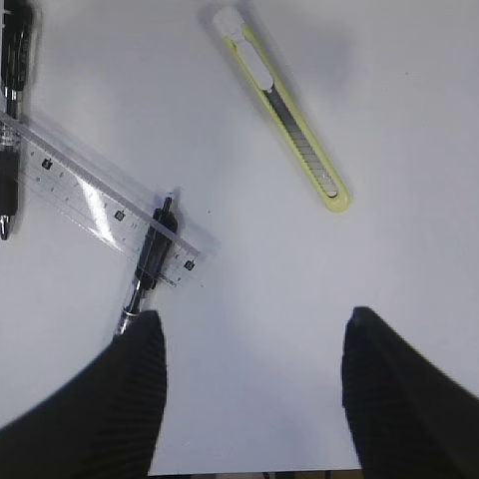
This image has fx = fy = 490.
The gripper must shift which way to line up with the pen seen at <21, 24>, left or right? Answer: Left.
distance from fingertips to the ruler seen at <55, 172>? Answer: Roughly 205mm.
How far from the camera would you say the pen seen at <21, 24> is? Answer: Roughly 269mm.
Is moving up or moving down in the wrist cam view what aims the gripper at the pen seen at <21, 24>? Answer: Up.
